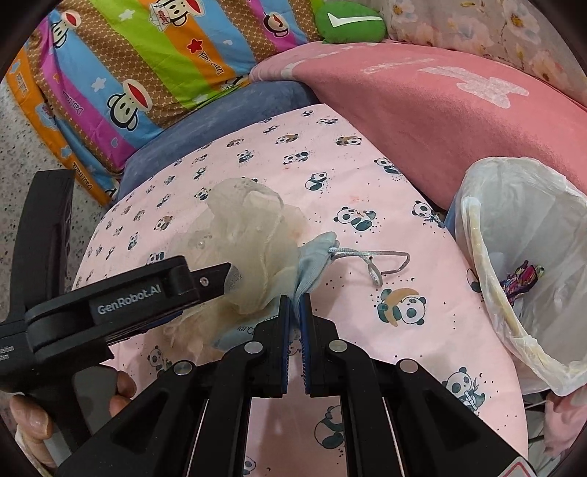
Estimate the distance between the camera and the spot at <385, 105>.
1) 378 millimetres
2) 644 millimetres
3) 1097 millimetres
4) 1868 millimetres
Answer: 1) 378 millimetres
Estimate the distance between the camera and the spot at <192, 160>.
1) 408 millimetres
2) 233 millimetres
Answer: 1) 408 millimetres
Estimate the distance between the camera and the spot at <313, 381>.
1) 34 millimetres
2) 123 millimetres
3) 65 millimetres
Answer: 3) 65 millimetres
Estimate the distance between the camera and the spot at <302, 430>.
1) 112 millimetres
2) 30 millimetres
3) 16 millimetres
4) 58 millimetres
Answer: 1) 112 millimetres
Estimate the distance between the camera and the spot at <337, 357>.
1) 306 millimetres
2) 71 millimetres
3) 148 millimetres
4) 633 millimetres
Answer: 2) 71 millimetres
Estimate the distance between the camera and the spot at <359, 331>.
1) 69 millimetres
2) 142 millimetres
Answer: 2) 142 millimetres
Is the spot at <134, 254> out past 520 millimetres from the camera?
1) No
2) Yes
Answer: 1) No
Roughly how far is the spot at <337, 357> from the spot at <313, 381> in the actual scene in mm?
Answer: 12 millimetres
